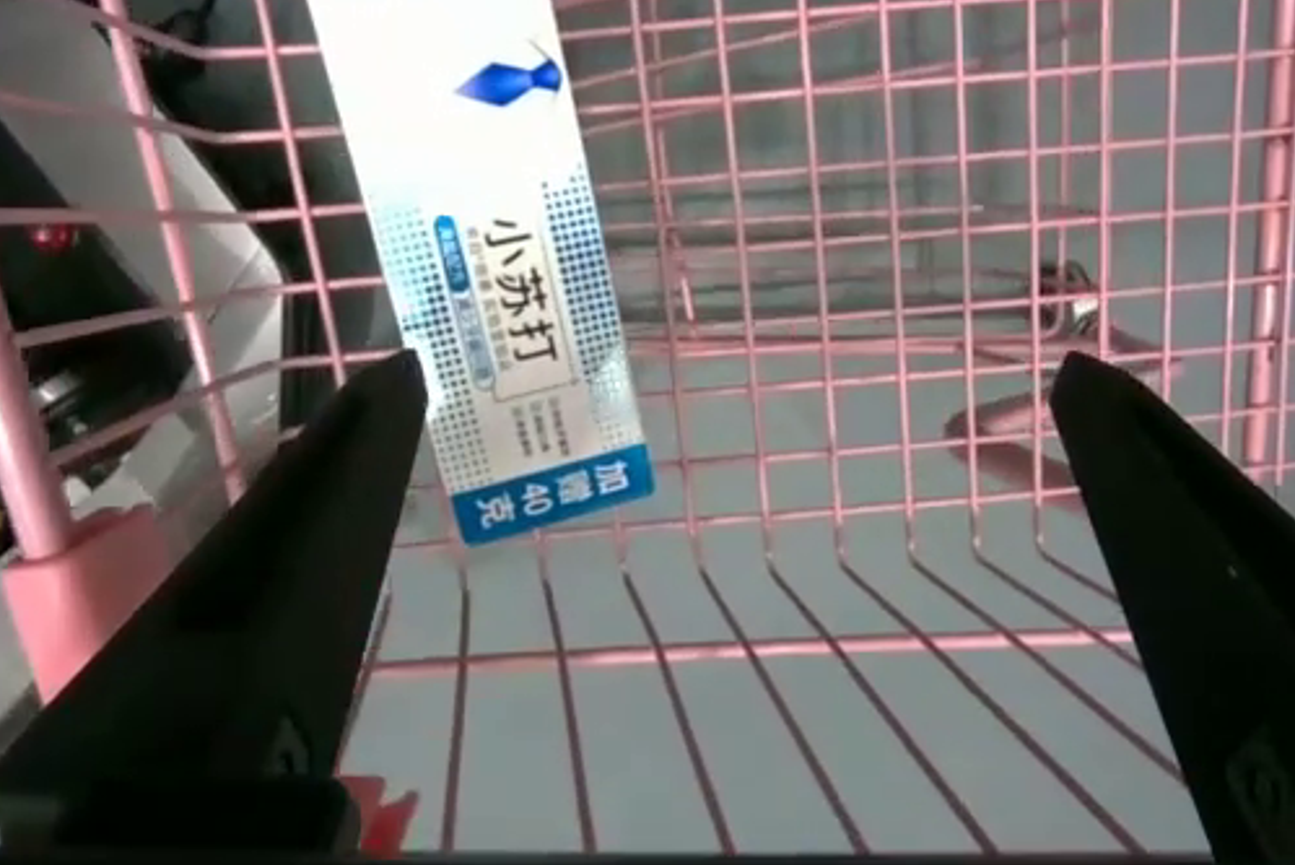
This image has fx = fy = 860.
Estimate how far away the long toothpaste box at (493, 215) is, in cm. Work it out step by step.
Physical span: about 5.9 cm
Edge pixels: (378, 248), (590, 189)
Apparent span = sqrt((590 - 378)^2 + (248 - 189)^2) = 220 px
Distance from the camera = focal length * physical span / apparent span = 860 * 5.9 / 220 = 23.1 cm
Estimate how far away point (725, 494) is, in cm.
92.3
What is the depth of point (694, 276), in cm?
85.0
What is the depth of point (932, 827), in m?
1.033
